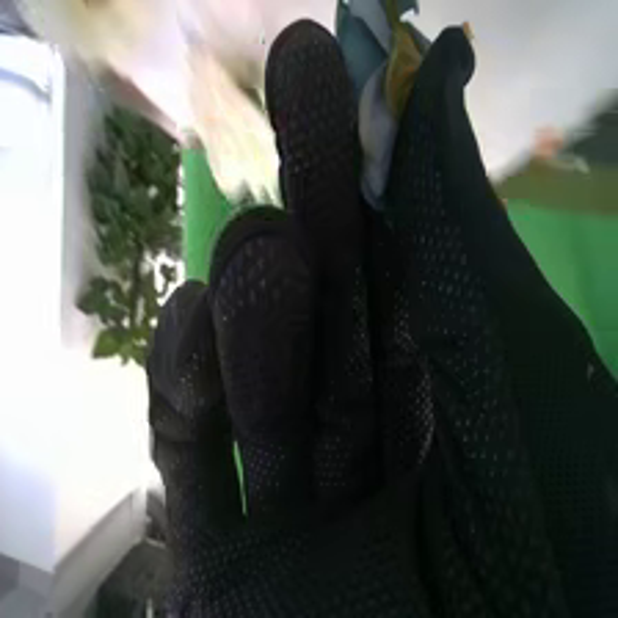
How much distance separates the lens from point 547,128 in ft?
0.634

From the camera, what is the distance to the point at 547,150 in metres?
0.212

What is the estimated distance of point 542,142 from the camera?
0.207 m

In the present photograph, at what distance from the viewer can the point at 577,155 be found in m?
0.209

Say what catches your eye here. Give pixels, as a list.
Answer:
- blue flower (373, 117)
